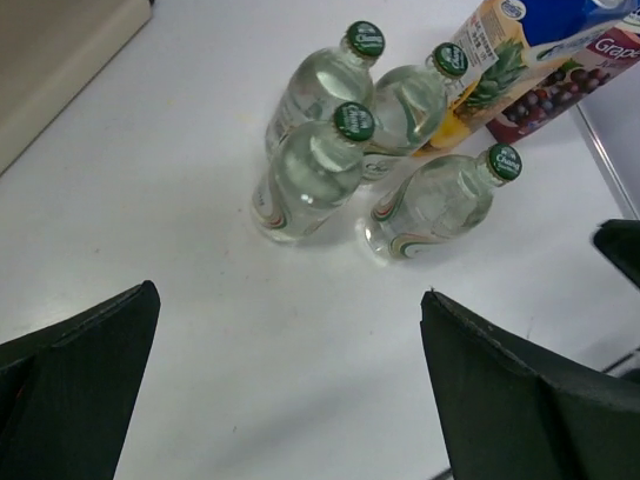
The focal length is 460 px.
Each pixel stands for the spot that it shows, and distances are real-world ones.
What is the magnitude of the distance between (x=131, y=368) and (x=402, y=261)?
36.0 centimetres

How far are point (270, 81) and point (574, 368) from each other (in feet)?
1.42

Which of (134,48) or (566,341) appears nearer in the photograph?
(134,48)

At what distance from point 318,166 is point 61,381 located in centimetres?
23.2

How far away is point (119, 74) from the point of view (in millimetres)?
411

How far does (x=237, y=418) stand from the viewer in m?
0.36

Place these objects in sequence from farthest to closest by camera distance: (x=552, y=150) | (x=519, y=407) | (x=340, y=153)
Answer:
(x=552, y=150) > (x=340, y=153) > (x=519, y=407)

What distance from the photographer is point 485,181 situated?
1.056 feet

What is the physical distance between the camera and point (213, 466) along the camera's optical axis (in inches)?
13.68

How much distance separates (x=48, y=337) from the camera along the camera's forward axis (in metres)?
0.10

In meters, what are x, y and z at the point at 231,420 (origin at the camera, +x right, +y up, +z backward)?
(-0.071, -0.143, -0.362)

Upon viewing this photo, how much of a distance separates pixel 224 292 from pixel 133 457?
0.14 m

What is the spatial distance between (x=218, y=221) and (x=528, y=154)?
1.287 ft

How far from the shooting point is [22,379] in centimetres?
7.8

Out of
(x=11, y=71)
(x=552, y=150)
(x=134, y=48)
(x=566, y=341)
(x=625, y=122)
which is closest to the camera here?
(x=11, y=71)

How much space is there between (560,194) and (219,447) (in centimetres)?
48.2

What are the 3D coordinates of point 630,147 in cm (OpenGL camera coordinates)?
(43.1, 12.8, -64.7)

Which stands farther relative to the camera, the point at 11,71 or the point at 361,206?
the point at 361,206

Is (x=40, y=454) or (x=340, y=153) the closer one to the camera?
(x=40, y=454)

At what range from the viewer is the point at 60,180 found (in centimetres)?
36.7

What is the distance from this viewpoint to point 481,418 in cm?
9.9

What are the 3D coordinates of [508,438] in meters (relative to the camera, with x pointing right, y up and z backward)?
(0.035, -0.037, -0.086)

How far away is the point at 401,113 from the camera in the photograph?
359mm
